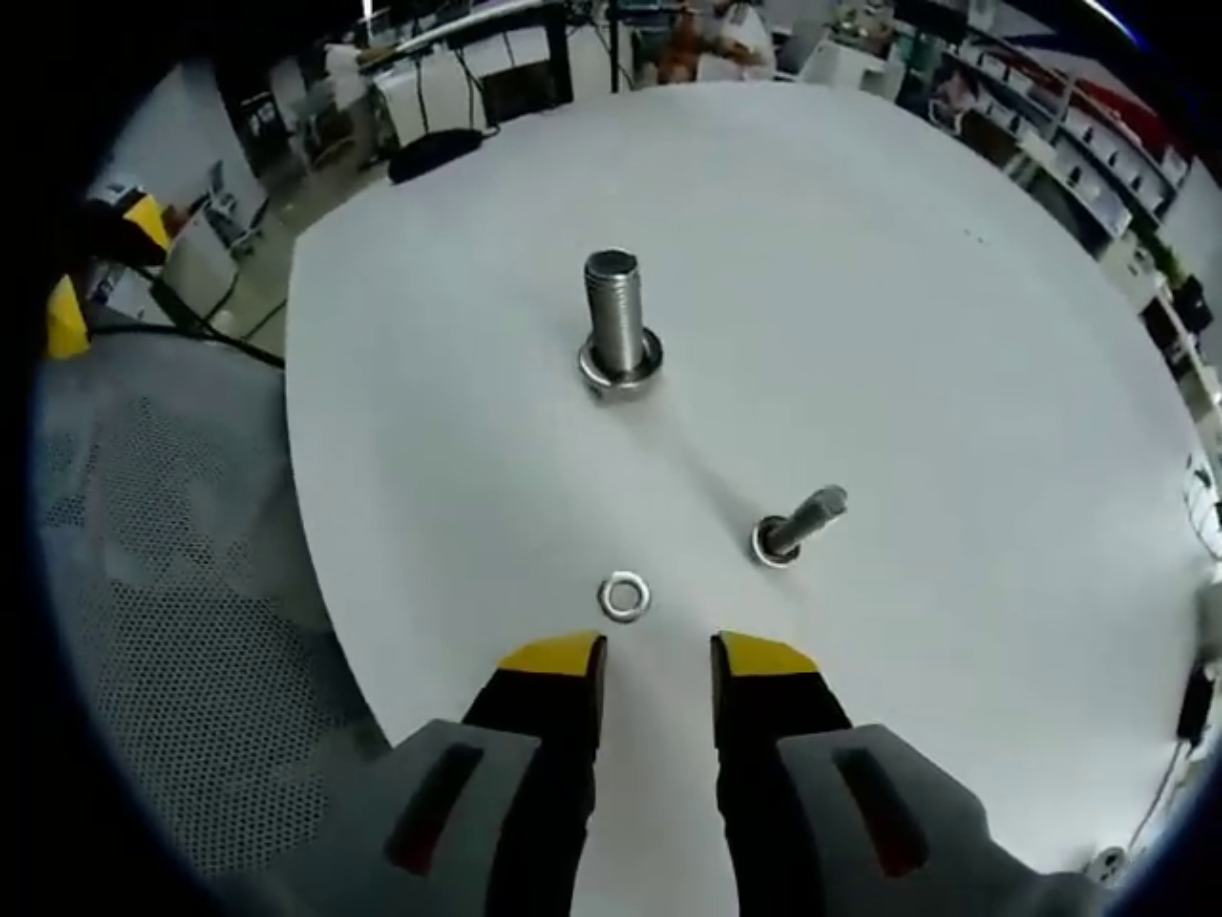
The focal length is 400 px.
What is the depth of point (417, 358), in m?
0.198
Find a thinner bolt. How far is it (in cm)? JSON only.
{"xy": [799, 522], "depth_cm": 11.6}
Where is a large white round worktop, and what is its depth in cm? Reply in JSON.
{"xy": [955, 287], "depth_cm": 22.6}
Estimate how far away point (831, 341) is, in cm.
19.7
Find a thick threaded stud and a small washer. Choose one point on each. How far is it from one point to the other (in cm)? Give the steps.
Thick threaded stud: pixel (615, 323), depth ≈ 14.2 cm
Small washer: pixel (623, 597), depth ≈ 14.8 cm
Difference in the image plane ≈ 10.2 cm
Depth difference = 14.8 − 14.2 = 0.6 cm
Straight-line distance = √(difference in the image plane² + depth difference²) = √(10.2² + 0.6²) = 10.2 cm
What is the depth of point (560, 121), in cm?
34.8
